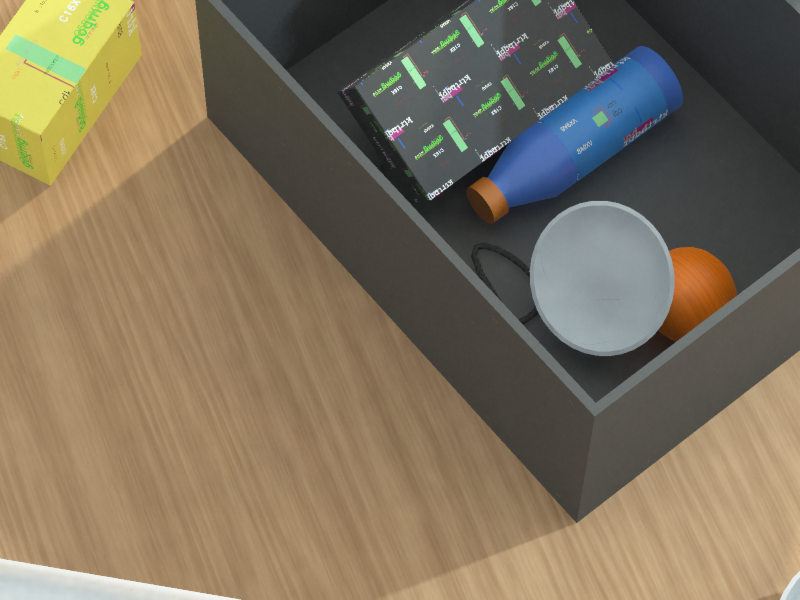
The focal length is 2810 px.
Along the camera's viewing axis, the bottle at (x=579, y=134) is 1.9 metres out.
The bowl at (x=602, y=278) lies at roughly 1.9 metres from the camera.
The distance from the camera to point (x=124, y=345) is 1.9 metres.
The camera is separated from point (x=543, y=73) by 1.9 metres.
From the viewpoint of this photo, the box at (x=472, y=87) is 1.9 metres away.
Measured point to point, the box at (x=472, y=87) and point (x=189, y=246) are 0.2 metres apart.
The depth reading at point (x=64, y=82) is 1.9 metres.
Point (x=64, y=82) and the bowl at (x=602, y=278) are 0.4 metres apart.
